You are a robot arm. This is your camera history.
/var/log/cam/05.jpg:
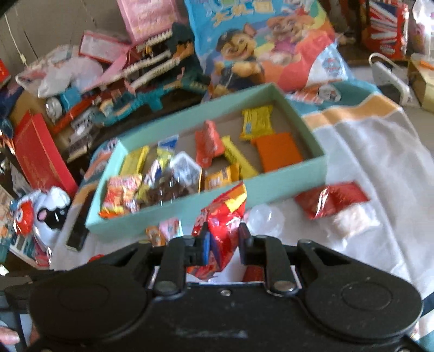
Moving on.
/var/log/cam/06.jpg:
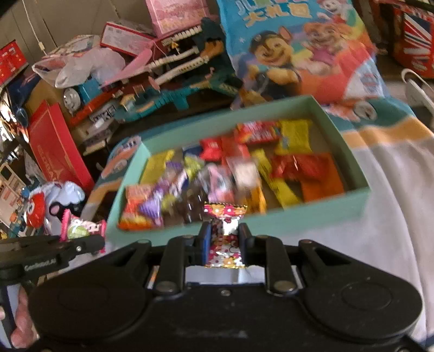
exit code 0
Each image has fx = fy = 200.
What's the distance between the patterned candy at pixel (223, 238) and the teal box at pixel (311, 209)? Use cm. Straight-line distance, the patterned candy at pixel (223, 238) to the teal box at pixel (311, 209): 11.8 centimeters.
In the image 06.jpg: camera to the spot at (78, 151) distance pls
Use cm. Relative to the camera, the spot at (78, 151) sits at a depth of 63.0 centimeters.
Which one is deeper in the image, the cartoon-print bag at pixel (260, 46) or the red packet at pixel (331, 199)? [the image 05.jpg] Ranking the red packet at pixel (331, 199) and the cartoon-print bag at pixel (260, 46) by depth, the farther comes out as the cartoon-print bag.
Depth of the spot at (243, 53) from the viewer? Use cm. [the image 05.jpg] The image puts the spot at (243, 53) at a depth of 41.2 centimeters.
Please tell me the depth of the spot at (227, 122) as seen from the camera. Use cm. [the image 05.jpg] The spot at (227, 122) has a depth from the camera of 41.3 centimeters.
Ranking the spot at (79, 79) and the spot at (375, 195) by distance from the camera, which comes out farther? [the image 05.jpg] Comparing how far the spot at (79, 79) and the spot at (375, 195) are from the camera, the farther is the spot at (79, 79).
